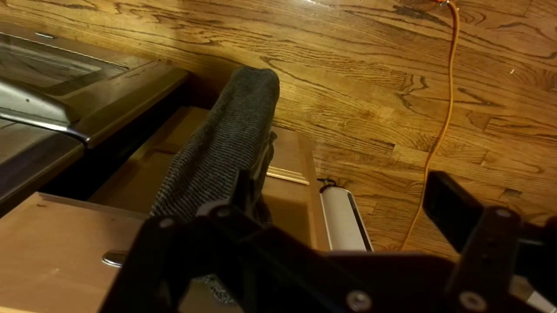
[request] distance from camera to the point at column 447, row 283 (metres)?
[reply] Close to 0.075 m.
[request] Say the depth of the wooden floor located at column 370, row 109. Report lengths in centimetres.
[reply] Somewhere near 103.2 cm.
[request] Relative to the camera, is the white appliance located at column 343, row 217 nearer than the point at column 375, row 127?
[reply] Yes
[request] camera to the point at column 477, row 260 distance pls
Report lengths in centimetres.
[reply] I'd say 8.5 cm.
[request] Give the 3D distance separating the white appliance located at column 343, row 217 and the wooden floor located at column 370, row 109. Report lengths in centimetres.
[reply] Around 36.5 cm.
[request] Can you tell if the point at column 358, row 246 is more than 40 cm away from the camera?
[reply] Yes
